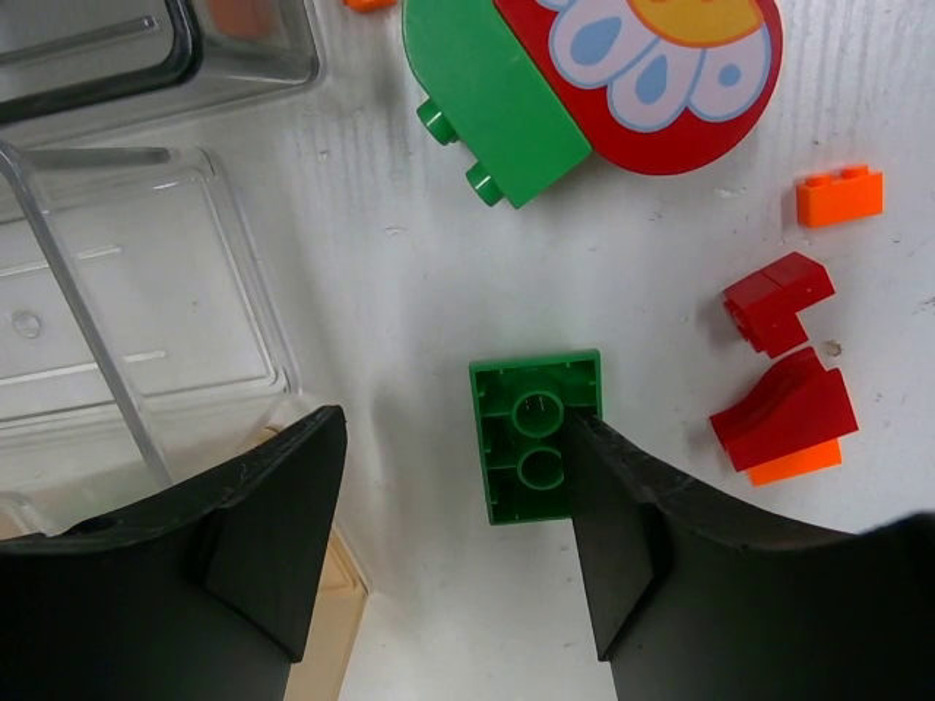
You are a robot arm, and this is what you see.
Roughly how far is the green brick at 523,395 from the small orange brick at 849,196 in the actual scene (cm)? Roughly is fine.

9 cm

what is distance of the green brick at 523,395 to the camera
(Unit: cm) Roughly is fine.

15 cm

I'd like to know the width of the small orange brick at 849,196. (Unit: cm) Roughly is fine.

1 cm

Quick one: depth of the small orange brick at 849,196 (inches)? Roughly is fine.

5 in

